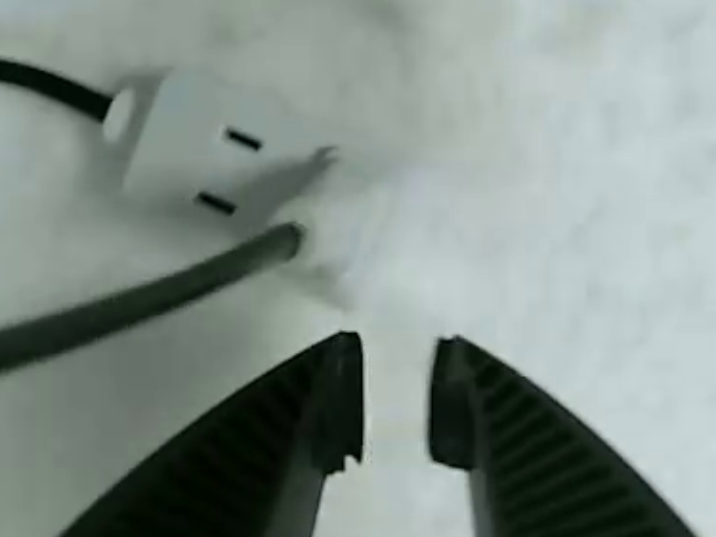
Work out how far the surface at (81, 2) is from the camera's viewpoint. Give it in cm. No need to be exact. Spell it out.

Sixteen centimetres.

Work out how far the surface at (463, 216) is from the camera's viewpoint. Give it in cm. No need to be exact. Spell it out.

Sixteen centimetres.

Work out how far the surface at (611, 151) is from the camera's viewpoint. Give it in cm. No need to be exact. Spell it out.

Sixteen centimetres.

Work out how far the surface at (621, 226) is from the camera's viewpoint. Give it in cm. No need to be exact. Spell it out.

Sixteen centimetres.

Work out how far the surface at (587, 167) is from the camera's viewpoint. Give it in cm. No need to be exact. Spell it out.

Sixteen centimetres.

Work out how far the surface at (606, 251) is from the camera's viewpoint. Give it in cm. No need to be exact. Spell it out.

Sixteen centimetres.

